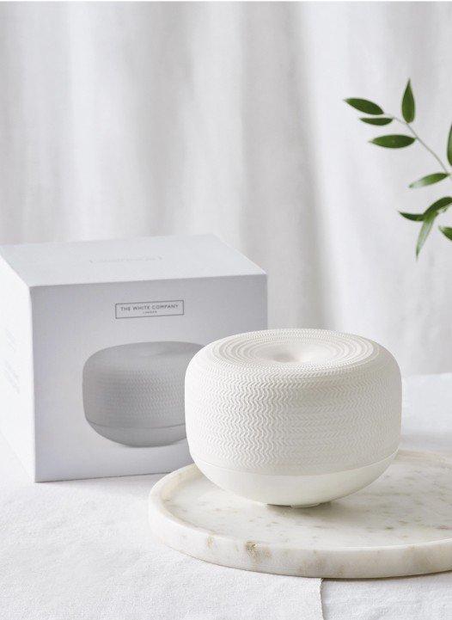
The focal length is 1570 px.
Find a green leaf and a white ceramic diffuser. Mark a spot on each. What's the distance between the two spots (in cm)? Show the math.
Green leaf: pixel (393, 141), depth: about 121.7 cm
White ceramic diffuser: pixel (292, 414), depth: about 102.1 cm
Offset in the image plane: about 21.6 cm
Depth offset = 121.7 - 102.1 = 19.6 cm
Distance = sqrt(offset in the image plane^2 + depth offset^2) = sqrt(21.6^2 + 19.6^2) = 29.2 cm
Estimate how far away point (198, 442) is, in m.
1.06
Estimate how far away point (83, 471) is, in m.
1.21
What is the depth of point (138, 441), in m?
1.22
